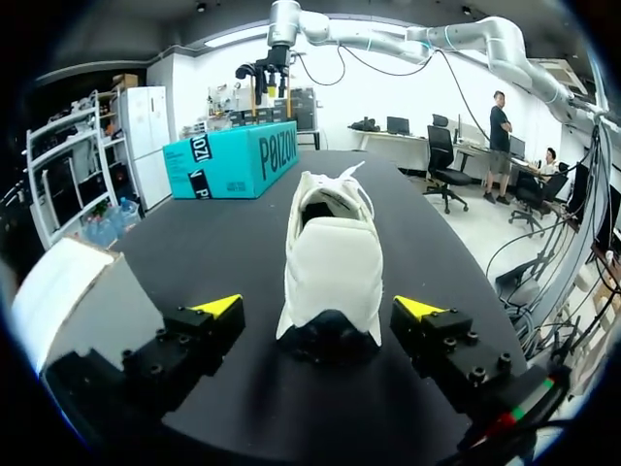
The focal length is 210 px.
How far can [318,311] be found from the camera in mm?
107

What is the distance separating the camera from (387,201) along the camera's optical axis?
16.73 inches

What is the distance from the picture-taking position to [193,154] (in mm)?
404

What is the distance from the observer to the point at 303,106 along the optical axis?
8.229 ft

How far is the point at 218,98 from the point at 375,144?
283.3 centimetres

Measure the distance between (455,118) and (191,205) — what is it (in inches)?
145.25

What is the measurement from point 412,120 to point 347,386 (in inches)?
134.17

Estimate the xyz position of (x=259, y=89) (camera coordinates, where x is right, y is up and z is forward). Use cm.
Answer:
(-74.9, 186.4, 222.3)

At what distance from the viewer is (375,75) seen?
2.362m

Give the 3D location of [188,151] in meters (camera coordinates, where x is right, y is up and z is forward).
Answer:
(-0.307, 0.185, 0.402)

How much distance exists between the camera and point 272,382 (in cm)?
12.7

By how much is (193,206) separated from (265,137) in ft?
0.794

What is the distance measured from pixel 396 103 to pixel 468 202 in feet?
5.948

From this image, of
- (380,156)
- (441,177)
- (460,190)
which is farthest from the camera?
(460,190)

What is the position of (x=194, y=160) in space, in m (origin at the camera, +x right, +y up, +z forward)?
(-0.291, 0.163, 0.413)

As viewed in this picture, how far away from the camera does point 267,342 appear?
0.530 ft

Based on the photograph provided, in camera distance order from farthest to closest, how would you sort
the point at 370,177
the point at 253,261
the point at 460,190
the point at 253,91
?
the point at 460,190, the point at 253,91, the point at 370,177, the point at 253,261

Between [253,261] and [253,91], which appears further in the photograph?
[253,91]

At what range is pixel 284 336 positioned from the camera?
15.4 cm

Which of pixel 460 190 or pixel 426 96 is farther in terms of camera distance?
pixel 460 190

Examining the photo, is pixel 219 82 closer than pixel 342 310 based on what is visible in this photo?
No

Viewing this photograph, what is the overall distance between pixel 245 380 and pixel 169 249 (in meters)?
0.259

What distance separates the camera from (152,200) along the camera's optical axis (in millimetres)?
2311
